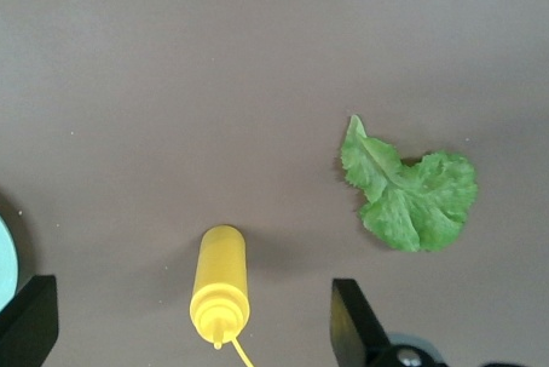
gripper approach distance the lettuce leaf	318 mm
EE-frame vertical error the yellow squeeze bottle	104 mm down
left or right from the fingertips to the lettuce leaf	Right
